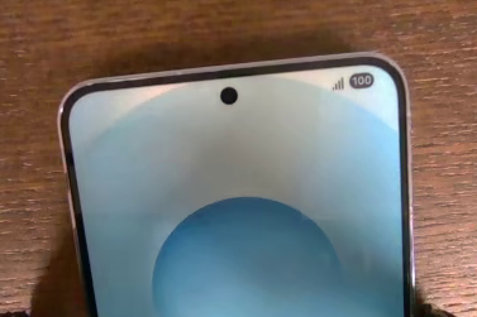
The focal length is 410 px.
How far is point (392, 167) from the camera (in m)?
0.085
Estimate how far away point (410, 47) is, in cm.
9.2
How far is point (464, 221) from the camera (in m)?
0.098
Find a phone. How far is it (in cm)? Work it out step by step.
Pixel: (238, 161)
Edges: (77, 243), (410, 232)
Apparent span = √((410 - 77)² + (243 - 232)²) = 333 px
Physical span ≈ 7.1 cm
Distance from the camera = focal length · physical span / apparent span = 410 · 7.1 / 333 = 8.7 cm
